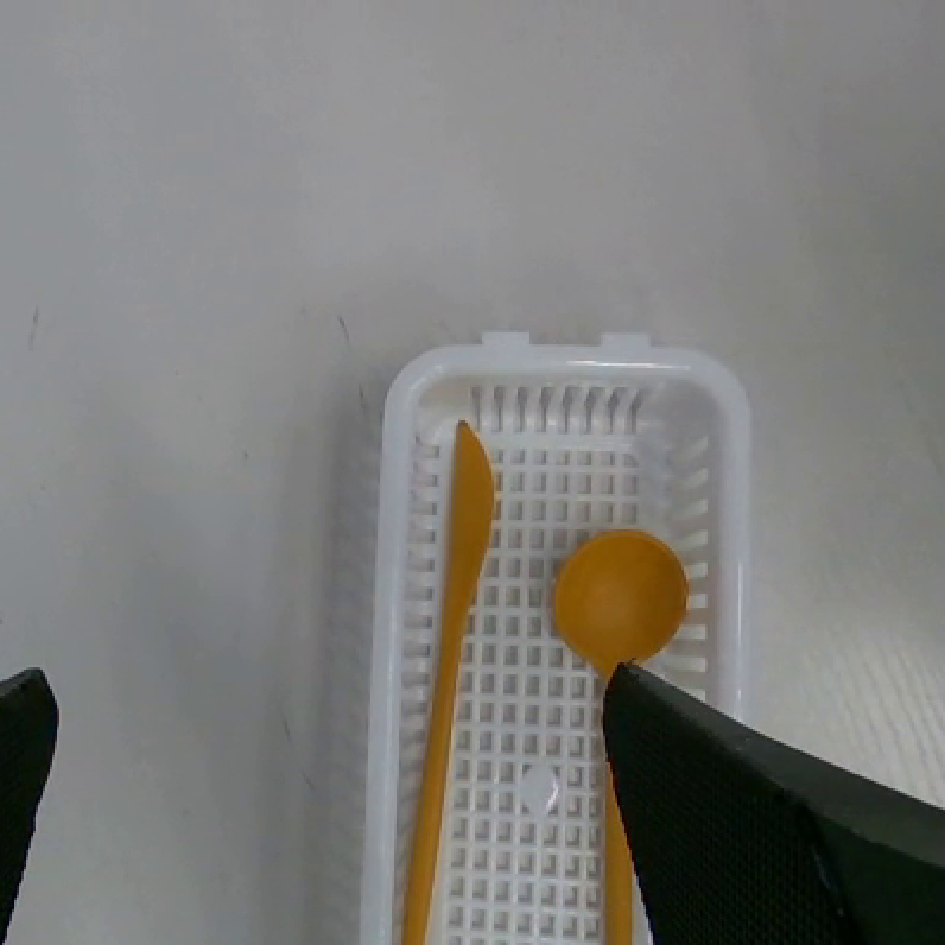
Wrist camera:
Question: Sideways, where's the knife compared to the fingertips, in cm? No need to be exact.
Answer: Estimate: 4 cm right.

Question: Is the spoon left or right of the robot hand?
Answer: right

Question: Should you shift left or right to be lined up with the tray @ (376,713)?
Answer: Confirmed: right.

